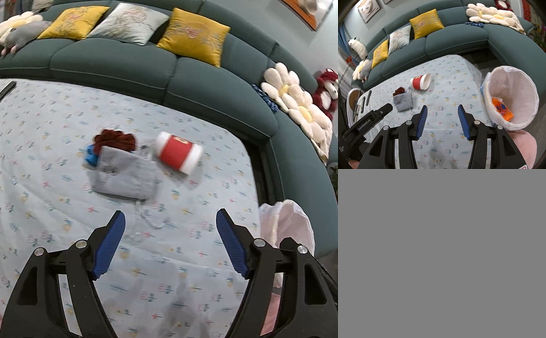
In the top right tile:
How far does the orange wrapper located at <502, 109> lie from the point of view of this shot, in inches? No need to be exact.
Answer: Maybe 12 inches.
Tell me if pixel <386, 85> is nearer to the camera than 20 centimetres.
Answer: no
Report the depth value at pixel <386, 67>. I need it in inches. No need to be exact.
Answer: Around 33 inches.
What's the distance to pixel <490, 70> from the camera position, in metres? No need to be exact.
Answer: Somewhere near 0.82 metres.
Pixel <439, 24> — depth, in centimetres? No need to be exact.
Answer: 82 centimetres, roughly.
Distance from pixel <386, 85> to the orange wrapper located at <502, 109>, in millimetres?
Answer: About 730 millimetres, straight-line.
